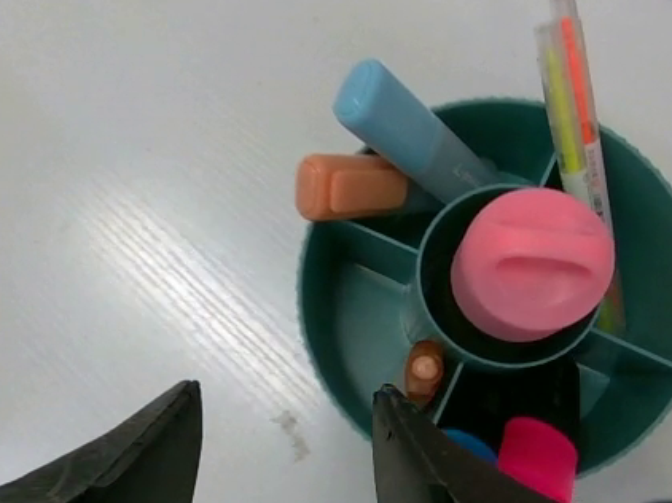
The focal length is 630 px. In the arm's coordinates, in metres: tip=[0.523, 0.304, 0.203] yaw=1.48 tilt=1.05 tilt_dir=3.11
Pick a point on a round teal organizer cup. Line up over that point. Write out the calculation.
Round teal organizer cup: at (346, 330)
Going straight down, the gripper lands at: (334, 413)
Gap right in the image ≈ 0.007 m
Gap up in the image ≈ 0.040 m
Image right, in the arm's axes = (cos(yaw), sin(yaw)) = (cos(1.48), sin(1.48)) = (0.091, 0.996)
Image up, in the arm's axes = (-sin(yaw), cos(yaw)) = (-0.996, 0.091)
Move = gap right × image right + gap up × image up = 0.007 × (0.091, 0.996) + 0.040 × (-0.996, 0.091) = (-0.039, 0.011) m
Target = tip + move = (0.523, 0.304) + (-0.039, 0.011) = (0.484, 0.315) m
Length of the move = √((-0.039)² + 0.011²) = 0.041 m
Lined up before the move (within 0.02 m)? 0.041 ≥ 0.02, so no
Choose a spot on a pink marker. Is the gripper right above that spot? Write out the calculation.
Pink marker: at (531, 260)
Going straight down, the gripper lands at: (334, 413)
Gap right in the image ≈ 0.064 m
Gap up in the image ≈ 0.038 m
Image right, in the arm's axes = (cos(yaw), sin(yaw)) = (cos(1.48), sin(1.48)) = (0.091, 0.996)
Image up, in the arm's axes = (-sin(yaw), cos(yaw)) = (-0.996, 0.091)
Move = gap right × image right + gap up × image up = 0.064 × (0.091, 0.996) + 0.038 × (-0.996, 0.091) = (-0.032, 0.067) m
Target = tip + move = (0.523, 0.304) + (-0.032, 0.067) = (0.491, 0.371) m
Length of the move = √((-0.032)² + 0.067²) = 0.074 m
Lined up (within 0.02 m)? 0.074 ≥ 0.02, so no
